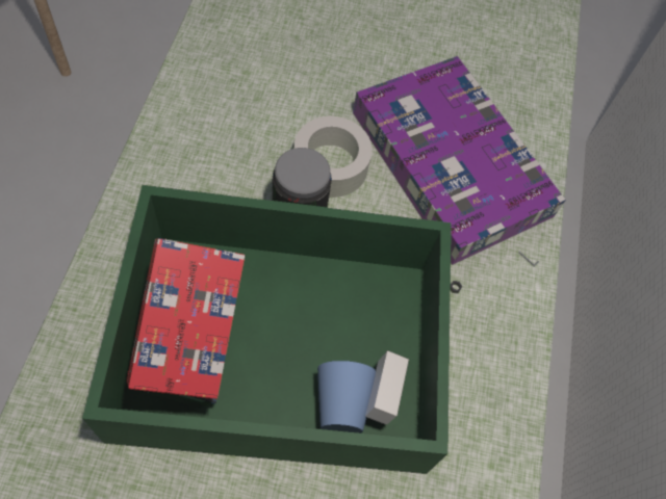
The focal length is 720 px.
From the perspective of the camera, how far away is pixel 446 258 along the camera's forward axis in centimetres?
91.2

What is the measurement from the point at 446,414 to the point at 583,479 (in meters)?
0.784

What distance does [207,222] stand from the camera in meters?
0.970

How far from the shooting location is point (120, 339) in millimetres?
853

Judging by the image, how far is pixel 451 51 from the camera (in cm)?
124.0

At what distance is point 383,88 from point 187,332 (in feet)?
1.708

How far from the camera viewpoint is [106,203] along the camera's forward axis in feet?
3.425

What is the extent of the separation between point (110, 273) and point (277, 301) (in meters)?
0.229

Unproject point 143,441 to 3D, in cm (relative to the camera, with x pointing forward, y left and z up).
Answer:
(86.1, 22.4, -22.7)

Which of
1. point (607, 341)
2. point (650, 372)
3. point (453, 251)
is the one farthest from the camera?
point (607, 341)

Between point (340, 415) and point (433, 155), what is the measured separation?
0.422 metres

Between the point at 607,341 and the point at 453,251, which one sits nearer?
the point at 453,251

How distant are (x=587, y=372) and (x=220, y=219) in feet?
3.230

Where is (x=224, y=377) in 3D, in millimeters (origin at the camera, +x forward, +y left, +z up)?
(936, 140, -166)

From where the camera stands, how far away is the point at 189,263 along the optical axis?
2.658 ft

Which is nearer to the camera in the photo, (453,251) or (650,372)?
(453,251)

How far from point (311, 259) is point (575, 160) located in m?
1.211

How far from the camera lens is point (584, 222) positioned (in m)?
1.844

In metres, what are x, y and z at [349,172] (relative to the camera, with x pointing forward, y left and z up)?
(1.047, -0.024, 0.113)

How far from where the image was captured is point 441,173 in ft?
3.459

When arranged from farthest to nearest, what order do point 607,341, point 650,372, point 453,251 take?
point 607,341, point 650,372, point 453,251

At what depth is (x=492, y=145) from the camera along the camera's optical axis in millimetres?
1087
